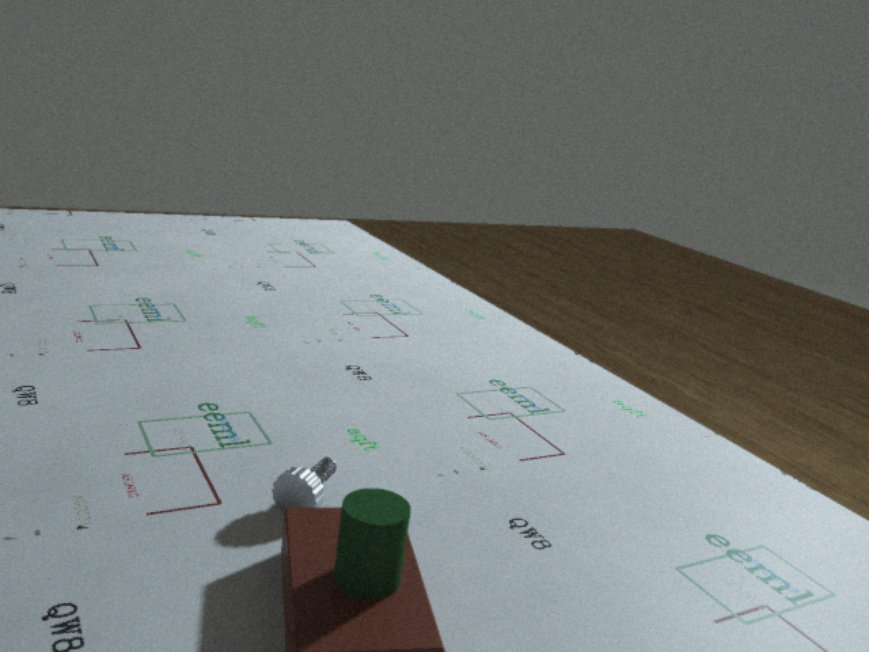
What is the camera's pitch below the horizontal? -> 18°
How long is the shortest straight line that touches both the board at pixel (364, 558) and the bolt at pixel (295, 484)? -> 0.7 in
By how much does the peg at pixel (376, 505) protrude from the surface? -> 1.0 in
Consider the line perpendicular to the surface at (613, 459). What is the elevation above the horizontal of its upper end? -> 90°
